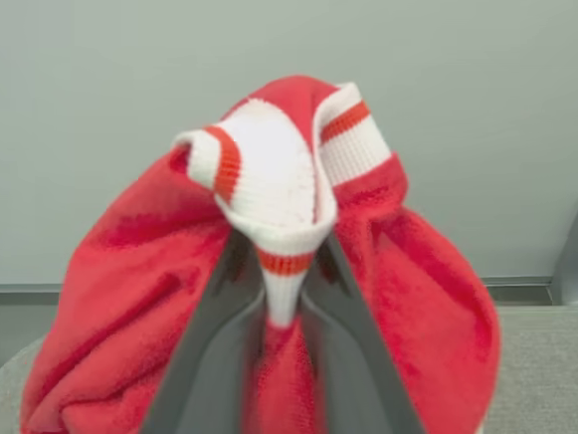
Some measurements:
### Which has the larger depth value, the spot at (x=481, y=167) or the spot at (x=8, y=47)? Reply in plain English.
the spot at (x=481, y=167)

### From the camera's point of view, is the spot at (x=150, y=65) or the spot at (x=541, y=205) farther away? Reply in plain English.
It would be the spot at (x=541, y=205).

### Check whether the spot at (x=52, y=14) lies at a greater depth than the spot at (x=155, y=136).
No.

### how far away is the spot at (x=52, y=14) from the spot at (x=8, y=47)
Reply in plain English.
It comes to 67 mm.

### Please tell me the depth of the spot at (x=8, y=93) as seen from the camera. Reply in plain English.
It's 507 mm away.

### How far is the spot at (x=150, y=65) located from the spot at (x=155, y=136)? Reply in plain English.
I get 88 mm.

